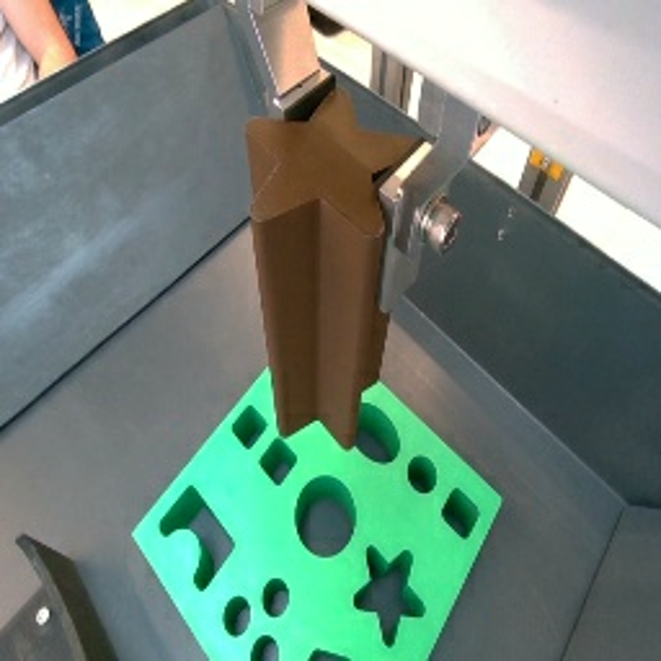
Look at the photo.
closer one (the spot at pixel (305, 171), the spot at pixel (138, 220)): the spot at pixel (305, 171)
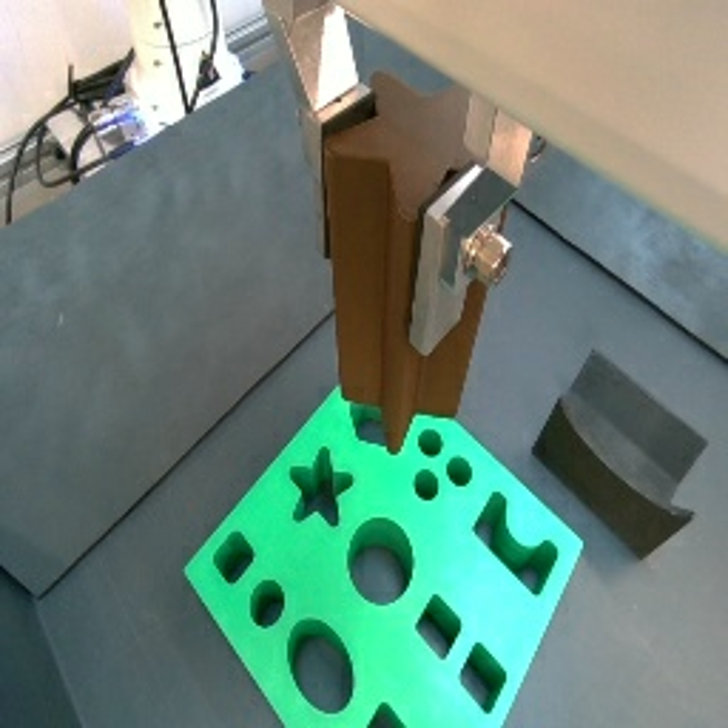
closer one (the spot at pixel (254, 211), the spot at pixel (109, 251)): the spot at pixel (109, 251)
